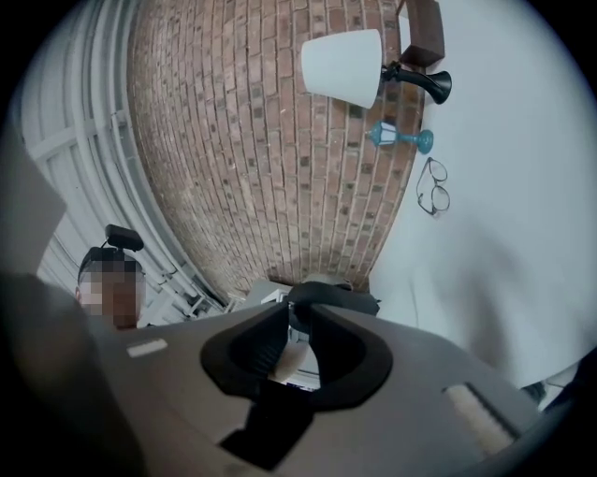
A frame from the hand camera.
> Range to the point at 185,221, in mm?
988 mm.
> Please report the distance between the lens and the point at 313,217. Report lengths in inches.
The point at 313,217 sits about 25.7 in away.
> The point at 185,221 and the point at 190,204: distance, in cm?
Approximately 24.3 cm.
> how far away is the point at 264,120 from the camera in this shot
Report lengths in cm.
It's 43.0 cm away.
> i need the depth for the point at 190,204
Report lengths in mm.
The camera is 843 mm from the point at 190,204.
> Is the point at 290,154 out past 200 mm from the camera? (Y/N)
Y
